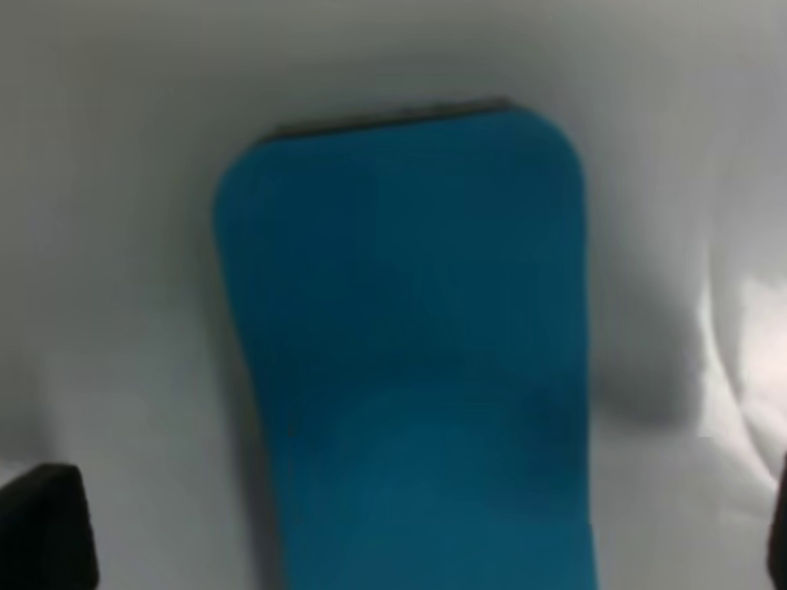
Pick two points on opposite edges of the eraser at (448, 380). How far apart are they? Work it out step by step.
True size ≈ 4.5 cm
Edge pixels: (251, 387), (586, 376)
Apparent size = √((586 - 251)² + (387 - 376)²) = 335 px
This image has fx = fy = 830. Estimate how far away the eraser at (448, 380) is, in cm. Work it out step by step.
Depth = focal length · true size / apparent size = 830 · 4.5 / 335 = 11.1 cm
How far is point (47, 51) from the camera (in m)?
0.10
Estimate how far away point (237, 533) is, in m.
0.12
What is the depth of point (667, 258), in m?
0.11
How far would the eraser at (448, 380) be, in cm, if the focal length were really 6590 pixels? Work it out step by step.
Depth = focal length · true size / apparent size = 6590 · 4.5 / 335 = 88.5 cm
